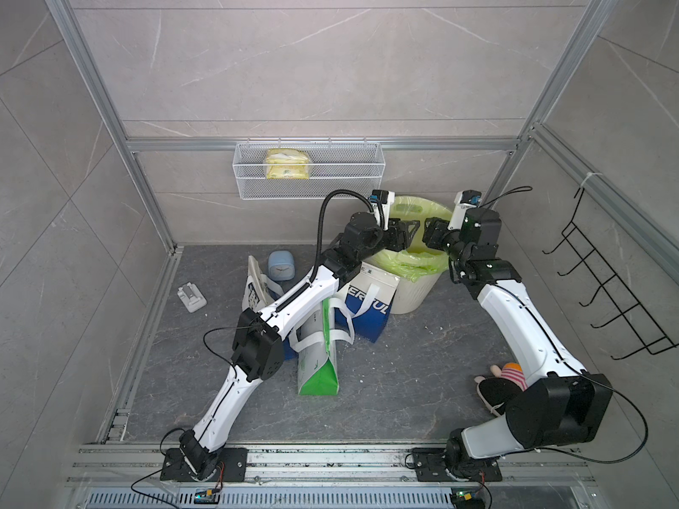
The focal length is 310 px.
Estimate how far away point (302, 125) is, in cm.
90.8
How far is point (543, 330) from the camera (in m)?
0.476
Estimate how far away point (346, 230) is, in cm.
65.2
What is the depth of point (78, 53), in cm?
74.8
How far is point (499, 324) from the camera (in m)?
0.532
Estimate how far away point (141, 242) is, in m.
1.066
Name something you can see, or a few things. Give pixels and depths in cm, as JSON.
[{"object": "black wire hook rack", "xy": [620, 295], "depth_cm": 67.7}, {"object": "yellow wipes pack", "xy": [282, 164], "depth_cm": 88.6}, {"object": "small grey white device", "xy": [189, 295], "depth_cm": 105.8}]
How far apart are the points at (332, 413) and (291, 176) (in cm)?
66.4
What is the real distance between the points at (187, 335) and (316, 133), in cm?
74.2
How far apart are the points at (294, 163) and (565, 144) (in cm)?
71.2
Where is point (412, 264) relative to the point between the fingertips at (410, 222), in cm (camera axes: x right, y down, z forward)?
0.4, 10.7, 0.0
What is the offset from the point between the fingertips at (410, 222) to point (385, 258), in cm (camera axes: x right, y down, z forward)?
-5.4, 9.0, 3.6
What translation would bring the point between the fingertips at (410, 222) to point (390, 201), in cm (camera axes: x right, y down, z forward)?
-7.5, -3.7, -7.8
